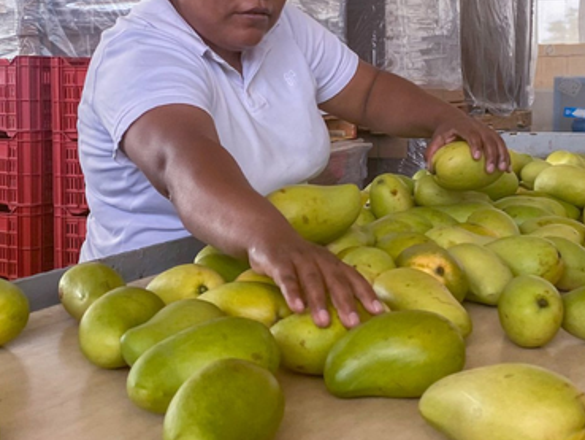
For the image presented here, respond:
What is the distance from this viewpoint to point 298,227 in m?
1.58

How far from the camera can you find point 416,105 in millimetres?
2724

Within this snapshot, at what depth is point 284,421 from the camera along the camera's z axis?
42.4 inches

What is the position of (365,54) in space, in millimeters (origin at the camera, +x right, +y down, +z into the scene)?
(364, -826, 4630)

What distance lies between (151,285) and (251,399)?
552 mm

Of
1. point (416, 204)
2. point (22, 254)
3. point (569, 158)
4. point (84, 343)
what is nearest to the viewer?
point (84, 343)

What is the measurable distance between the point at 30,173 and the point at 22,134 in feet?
0.56

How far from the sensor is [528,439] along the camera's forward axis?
898mm

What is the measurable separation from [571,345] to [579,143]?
231 cm

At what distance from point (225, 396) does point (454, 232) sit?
816 mm

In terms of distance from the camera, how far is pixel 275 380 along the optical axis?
39.1 inches

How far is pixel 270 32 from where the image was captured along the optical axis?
8.25 feet

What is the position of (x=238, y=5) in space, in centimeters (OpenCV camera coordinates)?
(-13, -50, 215)

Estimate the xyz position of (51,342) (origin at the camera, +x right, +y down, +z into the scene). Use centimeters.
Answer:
(-36, 18, 139)

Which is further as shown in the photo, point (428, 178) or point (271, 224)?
point (428, 178)

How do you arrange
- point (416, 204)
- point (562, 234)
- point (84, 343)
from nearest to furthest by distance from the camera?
point (84, 343)
point (562, 234)
point (416, 204)

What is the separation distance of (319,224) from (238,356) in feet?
1.86

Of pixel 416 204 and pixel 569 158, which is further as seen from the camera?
pixel 569 158

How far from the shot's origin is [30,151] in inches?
153

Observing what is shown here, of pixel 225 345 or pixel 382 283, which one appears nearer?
pixel 225 345

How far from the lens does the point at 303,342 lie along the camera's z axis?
1199 mm

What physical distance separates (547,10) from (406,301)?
847 cm

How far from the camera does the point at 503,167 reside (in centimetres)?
210
